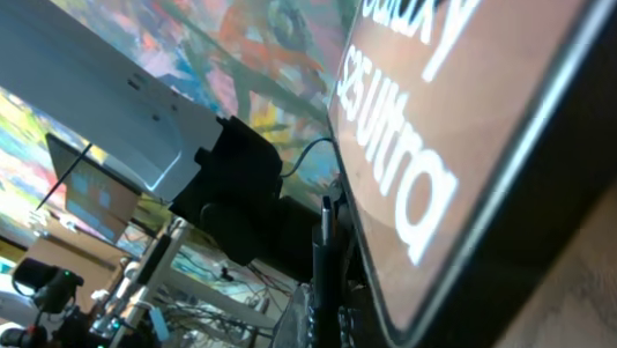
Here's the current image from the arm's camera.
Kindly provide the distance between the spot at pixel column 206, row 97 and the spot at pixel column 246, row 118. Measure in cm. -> 14.1 cm.
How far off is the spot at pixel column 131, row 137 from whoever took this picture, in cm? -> 24.9 cm.
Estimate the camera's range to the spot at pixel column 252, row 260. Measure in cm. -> 30.2 cm.
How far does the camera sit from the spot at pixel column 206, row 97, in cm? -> 119.3 cm.
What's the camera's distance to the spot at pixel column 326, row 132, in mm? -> 1126 mm.
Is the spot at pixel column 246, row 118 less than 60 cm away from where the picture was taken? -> No.
